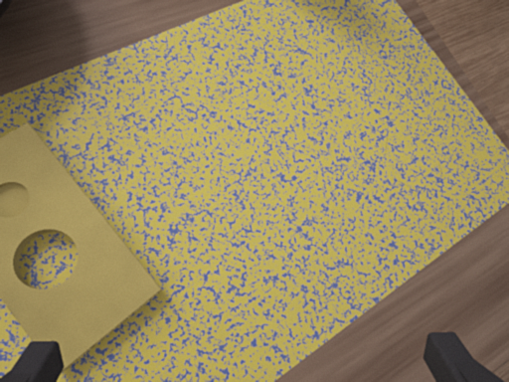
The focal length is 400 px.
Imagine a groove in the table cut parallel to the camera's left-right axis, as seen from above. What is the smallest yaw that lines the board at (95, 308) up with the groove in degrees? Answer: 49
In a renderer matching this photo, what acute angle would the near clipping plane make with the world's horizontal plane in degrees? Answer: 19
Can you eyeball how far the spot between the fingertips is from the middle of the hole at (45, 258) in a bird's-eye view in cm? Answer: 8.8
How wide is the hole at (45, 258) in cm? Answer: 2.9
